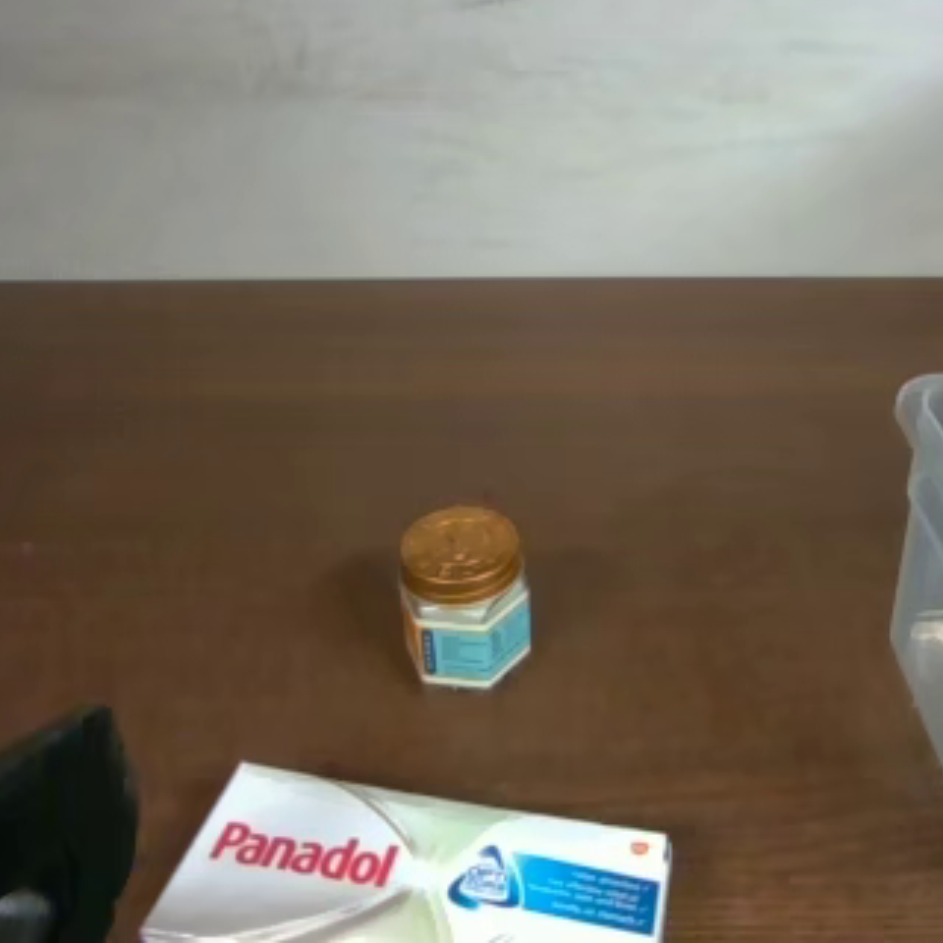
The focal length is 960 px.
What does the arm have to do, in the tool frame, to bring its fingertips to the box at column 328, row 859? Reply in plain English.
In the end effector's own frame, reaching the box at column 328, row 859 takes a move of 2.7 inches left, 5.2 inches down and 3.7 inches forward.

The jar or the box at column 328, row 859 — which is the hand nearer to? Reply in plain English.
Between the jar and the box at column 328, row 859, the end effector is closest to the box.

